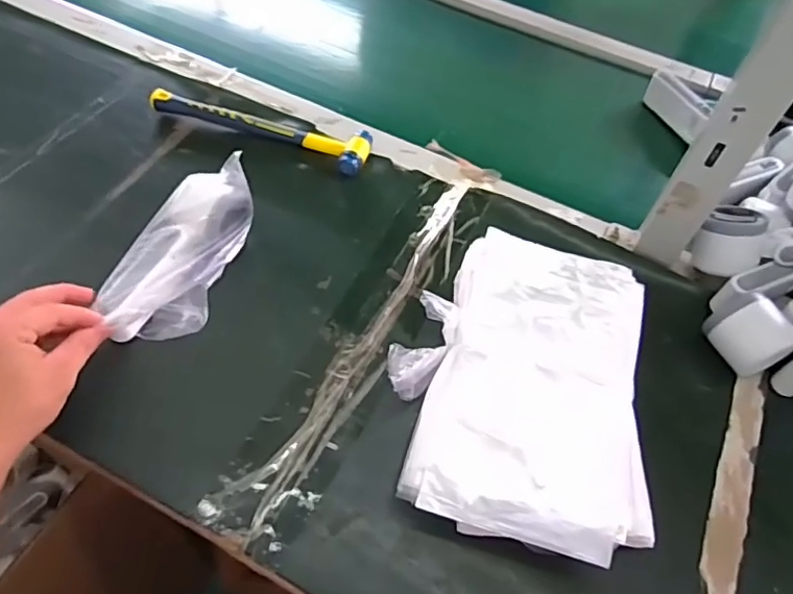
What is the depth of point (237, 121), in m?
0.636
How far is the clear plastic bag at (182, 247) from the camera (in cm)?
51.8
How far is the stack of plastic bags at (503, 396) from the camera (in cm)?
47.0
